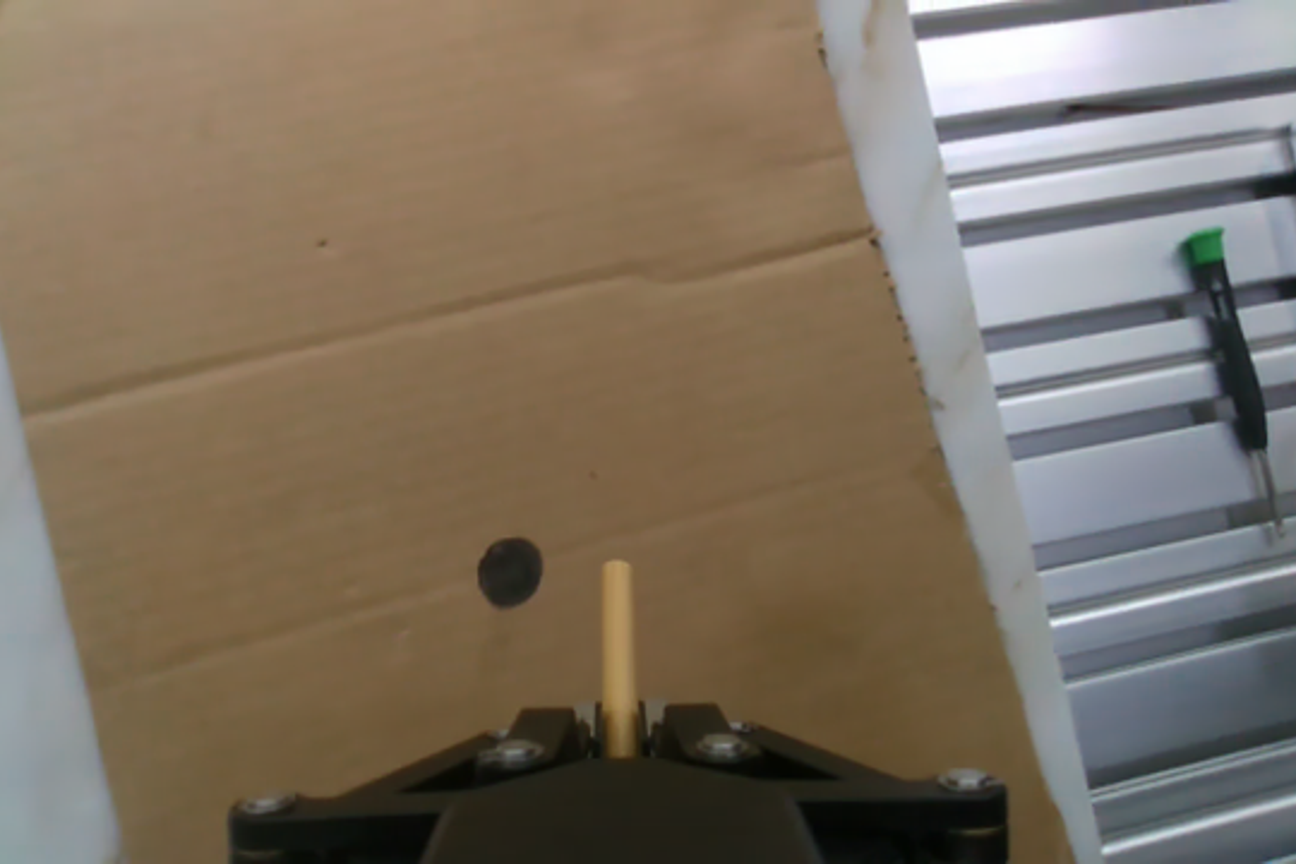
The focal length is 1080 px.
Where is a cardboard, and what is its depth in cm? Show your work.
Pixel: (442, 289)
Edges: (28, 432), (930, 429)
Span in pixels = √((930 − 28)² + (432 − 429)²) = 902 px
Physical span ≈ 29.5 cm
Distance from the camera = focal length × physical span ÷ span in pixels = 1080 × 29.5 ÷ 902 = 35.3 cm
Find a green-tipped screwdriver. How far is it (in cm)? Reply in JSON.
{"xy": [1203, 243], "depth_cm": 40.2}
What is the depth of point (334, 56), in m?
0.36
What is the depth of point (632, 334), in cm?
36.7
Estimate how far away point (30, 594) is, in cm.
33.8
